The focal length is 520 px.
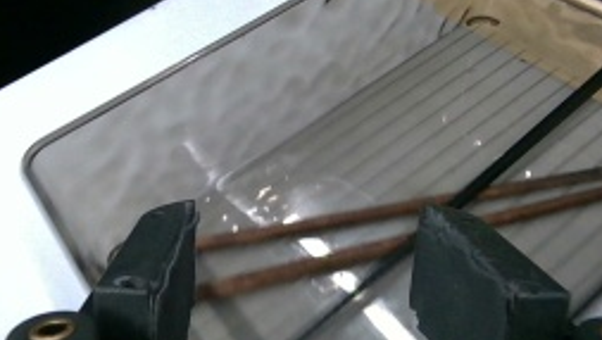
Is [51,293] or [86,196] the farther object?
[51,293]

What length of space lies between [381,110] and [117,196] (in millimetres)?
142

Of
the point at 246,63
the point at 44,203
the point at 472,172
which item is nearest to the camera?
the point at 44,203

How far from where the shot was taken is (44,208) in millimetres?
160

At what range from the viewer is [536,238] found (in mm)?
225

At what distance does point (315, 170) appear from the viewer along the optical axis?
25.7 cm

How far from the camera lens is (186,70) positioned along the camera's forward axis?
0.204 meters

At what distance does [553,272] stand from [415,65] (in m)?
0.135

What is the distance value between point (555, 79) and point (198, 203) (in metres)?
0.194

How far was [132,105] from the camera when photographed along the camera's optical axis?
0.641 ft

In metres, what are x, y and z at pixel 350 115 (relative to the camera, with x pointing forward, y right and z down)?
(0.278, 0.025, -0.028)

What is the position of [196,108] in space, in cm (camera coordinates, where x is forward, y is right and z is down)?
(22.0, -4.5, -2.6)

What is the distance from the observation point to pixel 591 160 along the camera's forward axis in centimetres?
24.8

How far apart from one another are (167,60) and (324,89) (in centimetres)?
11.1

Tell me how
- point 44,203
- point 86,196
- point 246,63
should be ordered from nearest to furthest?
point 44,203 → point 86,196 → point 246,63

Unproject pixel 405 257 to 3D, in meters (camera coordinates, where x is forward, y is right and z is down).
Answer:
(0.224, 0.044, 0.038)

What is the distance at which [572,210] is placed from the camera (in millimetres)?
232

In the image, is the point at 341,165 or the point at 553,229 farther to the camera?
the point at 341,165

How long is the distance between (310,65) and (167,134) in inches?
3.07

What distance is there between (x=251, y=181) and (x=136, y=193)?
0.188 ft

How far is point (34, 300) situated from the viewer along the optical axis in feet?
0.738

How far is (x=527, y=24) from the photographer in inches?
11.81
